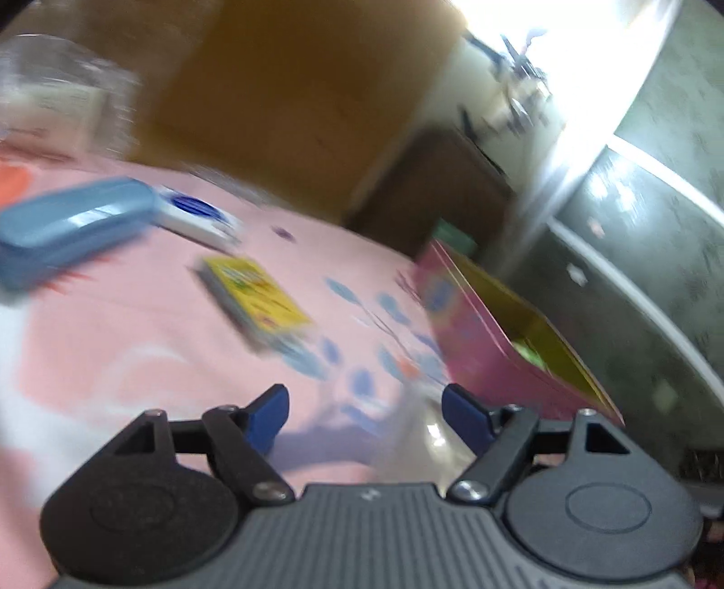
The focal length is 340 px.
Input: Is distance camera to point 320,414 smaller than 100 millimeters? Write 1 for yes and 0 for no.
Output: 0
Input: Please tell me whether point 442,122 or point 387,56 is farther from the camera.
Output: point 442,122
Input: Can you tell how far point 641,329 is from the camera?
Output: 511 millimeters
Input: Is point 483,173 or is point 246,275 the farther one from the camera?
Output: point 483,173
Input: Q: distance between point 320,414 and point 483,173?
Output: 575 millimeters
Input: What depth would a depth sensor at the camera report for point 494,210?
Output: 678 millimeters
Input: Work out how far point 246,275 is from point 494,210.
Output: 603 millimeters
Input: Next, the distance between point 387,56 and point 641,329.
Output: 662 millimeters
